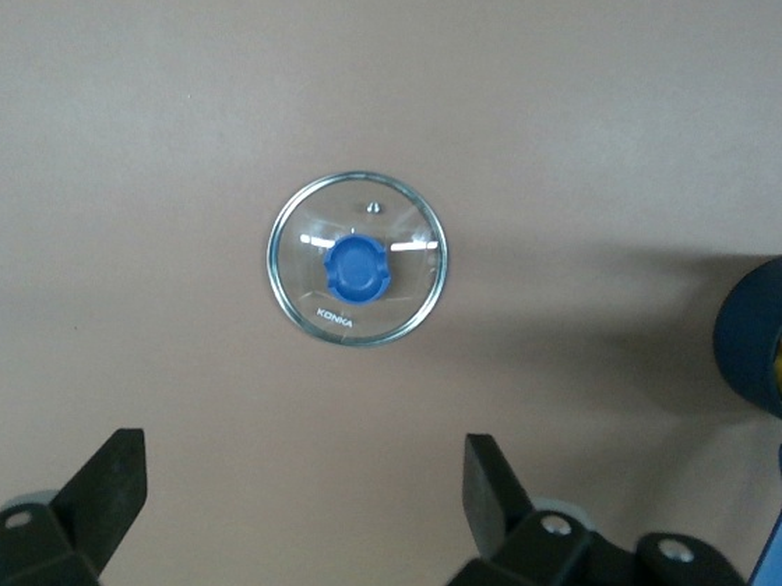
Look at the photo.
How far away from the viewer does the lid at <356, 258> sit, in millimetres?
469
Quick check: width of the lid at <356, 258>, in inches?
6.8
